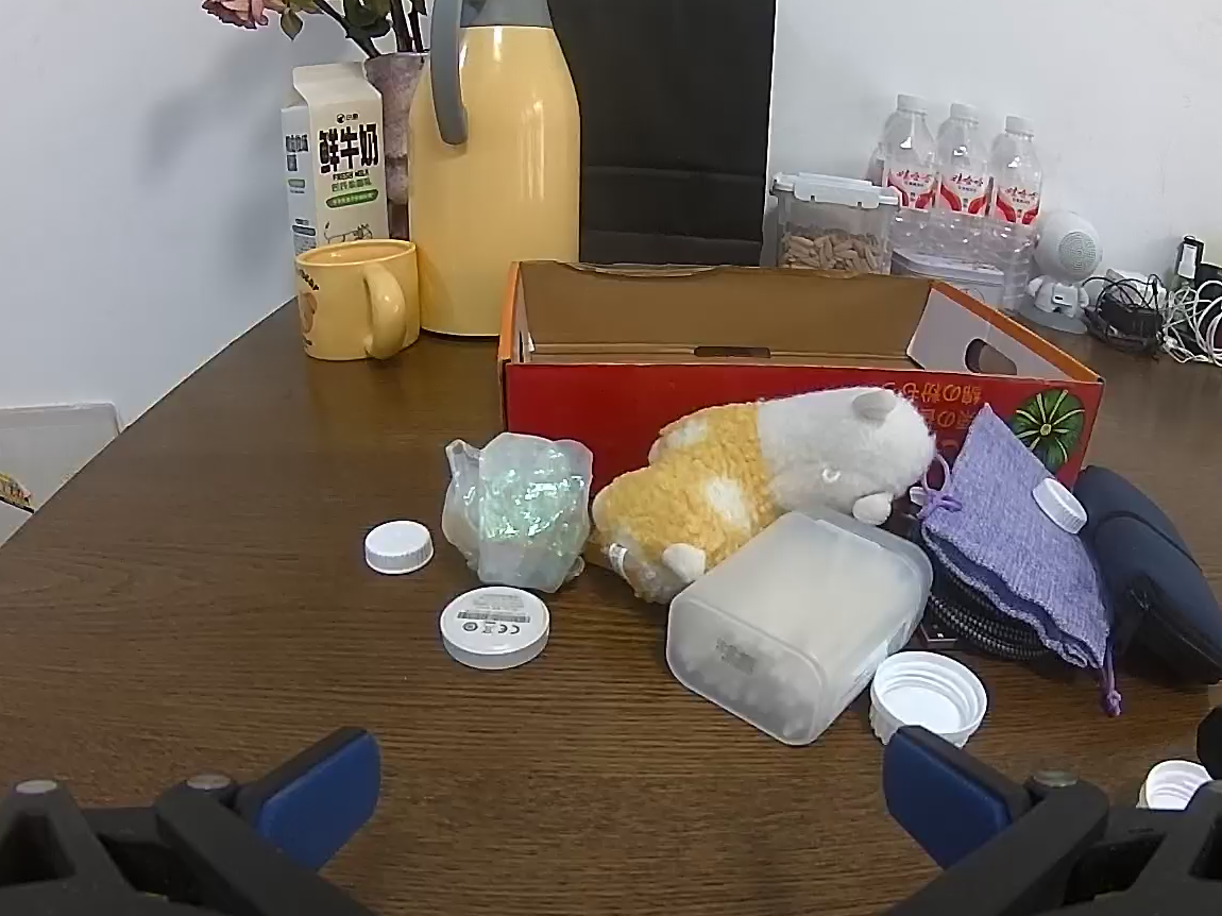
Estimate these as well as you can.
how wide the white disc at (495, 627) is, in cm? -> 4.1 centimetres.
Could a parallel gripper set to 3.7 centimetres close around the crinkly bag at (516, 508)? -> No.
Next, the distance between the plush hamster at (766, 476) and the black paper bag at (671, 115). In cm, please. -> 48.8 centimetres.
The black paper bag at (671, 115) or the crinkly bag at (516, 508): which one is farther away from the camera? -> The black paper bag.
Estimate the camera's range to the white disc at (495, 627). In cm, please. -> 28.5 centimetres.
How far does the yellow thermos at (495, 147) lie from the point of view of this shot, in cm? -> 52.7 centimetres.
